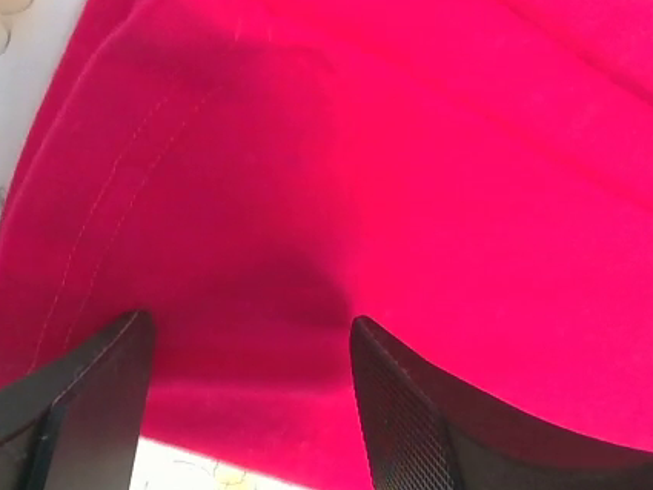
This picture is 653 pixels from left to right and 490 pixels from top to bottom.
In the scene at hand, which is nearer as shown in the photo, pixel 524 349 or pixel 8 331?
pixel 8 331

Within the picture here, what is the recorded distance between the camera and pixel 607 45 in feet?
0.48

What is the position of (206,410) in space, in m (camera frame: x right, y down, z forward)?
(-0.031, 0.043, 0.155)

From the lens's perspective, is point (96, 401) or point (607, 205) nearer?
point (96, 401)

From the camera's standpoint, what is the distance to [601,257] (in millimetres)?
169

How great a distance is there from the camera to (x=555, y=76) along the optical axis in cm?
14.6

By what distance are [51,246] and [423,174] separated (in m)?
0.09

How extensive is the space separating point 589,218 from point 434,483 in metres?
0.10

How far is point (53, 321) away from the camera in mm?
138

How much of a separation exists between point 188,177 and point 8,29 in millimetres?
47

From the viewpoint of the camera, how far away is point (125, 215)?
133 millimetres

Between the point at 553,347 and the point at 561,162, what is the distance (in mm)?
55

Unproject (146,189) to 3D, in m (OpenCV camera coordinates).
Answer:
(-0.041, -0.013, 0.133)

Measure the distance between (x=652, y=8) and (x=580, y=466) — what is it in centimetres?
11.9

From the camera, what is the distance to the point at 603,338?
181mm

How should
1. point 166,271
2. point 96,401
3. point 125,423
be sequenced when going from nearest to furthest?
point 96,401 → point 125,423 → point 166,271

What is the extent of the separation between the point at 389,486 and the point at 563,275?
0.09 meters

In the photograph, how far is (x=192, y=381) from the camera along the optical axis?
151mm

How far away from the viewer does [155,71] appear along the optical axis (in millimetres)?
123

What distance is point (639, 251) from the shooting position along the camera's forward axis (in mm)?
171

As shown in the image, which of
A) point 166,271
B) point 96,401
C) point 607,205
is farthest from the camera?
point 607,205

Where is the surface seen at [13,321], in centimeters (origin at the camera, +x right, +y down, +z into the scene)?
(-7.5, 1.8, 13.5)

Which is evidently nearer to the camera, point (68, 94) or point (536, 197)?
point (68, 94)
